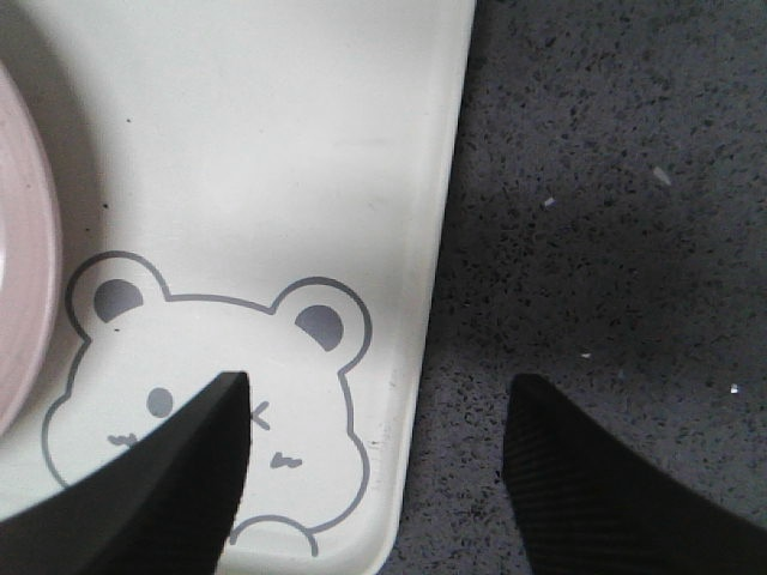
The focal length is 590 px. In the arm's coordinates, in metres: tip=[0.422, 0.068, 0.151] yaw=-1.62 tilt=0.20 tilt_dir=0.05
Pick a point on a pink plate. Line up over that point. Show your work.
Pink plate: at (30, 258)
Going straight down, the gripper lands at: (386, 322)
Gap right in the picture ≈ -0.117 m
Gap up in the picture ≈ 0.018 m
Picture right, in the arm's axes = (cos(yaw), sin(yaw)) = (cos(-1.62), sin(-1.62)) = (-0.049, -0.999)
Picture up, in the arm's axes = (-sin(yaw), cos(yaw)) = (0.999, -0.049)
Move = gap right × picture right + gap up × picture up = -0.117 × (-0.049, -0.999) + 0.018 × (0.999, -0.049) = (0.024, 0.116) m
New position = tip + move = (0.422, 0.068) + (0.024, 0.116) = (0.446, 0.184) m
Length of the move = √(0.024² + 0.116²) = 0.118 m
Already lined up (within 0.02 m)? 0.118 ≥ 0.02, so no
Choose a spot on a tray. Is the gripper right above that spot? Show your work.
Tray: at (252, 152)
Going straight down, the gripper lands at: (386, 322)
Gap right in the picture ≈ -0.045 m
Gap up in the picture ≈ 0.055 m
Picture right, in the arm's axes = (cos(yaw), sin(yaw)) = (cos(-1.62), sin(-1.62)) = (-0.049, -0.999)
Picture up, in the arm's axes = (-sin(yaw), cos(yaw)) = (0.999, -0.049)
Move = gap right × picture right + gap up × picture up = -0.045 × (-0.049, -0.999) + 0.055 × (0.999, -0.049) = (0.057, 0.042) m
New position = tip + move = (0.422, 0.068) + (0.057, 0.042) = (0.479, 0.110) m
Length of the move = √(0.057² + 0.042²) = 0.071 m
Lined up (within 0.02 m)? 0.071 ≥ 0.02, so no
